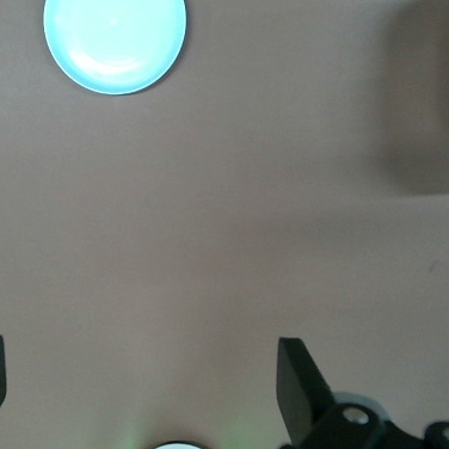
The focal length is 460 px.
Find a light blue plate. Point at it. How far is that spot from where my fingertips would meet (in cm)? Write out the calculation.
Where the fingertips would meet: at (140, 363), depth: about 16.4 cm
Light blue plate: at (114, 7), depth: about 60.3 cm
Forward = object depth - fingertip depth = 60.3 - 16.4 = 43.9 cm
Right of the fingertips: about -6.3 cm
Down from the fingertips: about -29.9 cm
Total distance = sqrt(forward^2 + right^2 + down^2) = sqrt(43.9^2 + (-6.3)^2 + (-29.9)^2) = 53.5 cm
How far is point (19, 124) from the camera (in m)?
0.64
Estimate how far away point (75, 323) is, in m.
0.69
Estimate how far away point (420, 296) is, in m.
0.65
